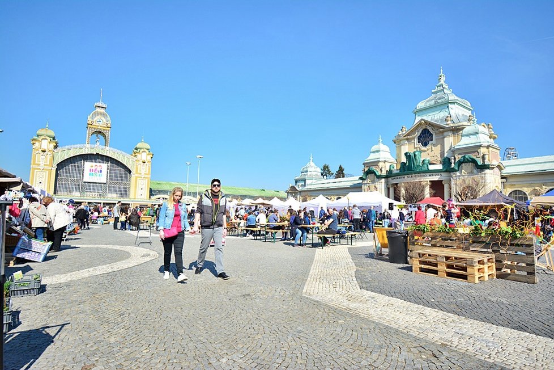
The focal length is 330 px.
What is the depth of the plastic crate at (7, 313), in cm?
361.1
